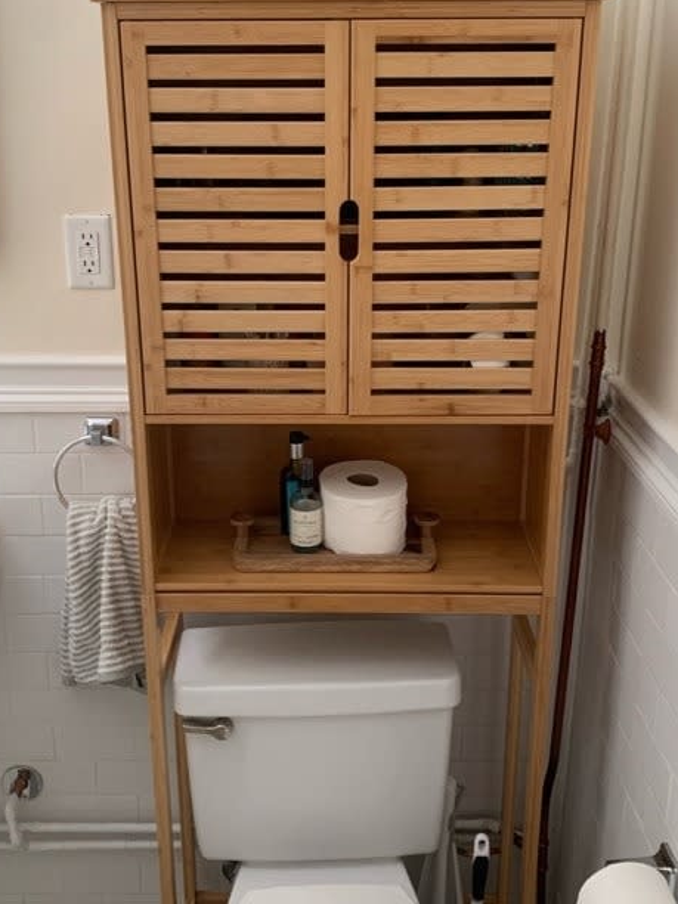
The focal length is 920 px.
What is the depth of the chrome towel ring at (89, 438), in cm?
152.6
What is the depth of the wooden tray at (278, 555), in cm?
135.4
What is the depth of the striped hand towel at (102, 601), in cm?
152.6
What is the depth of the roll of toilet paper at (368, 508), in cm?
136.2
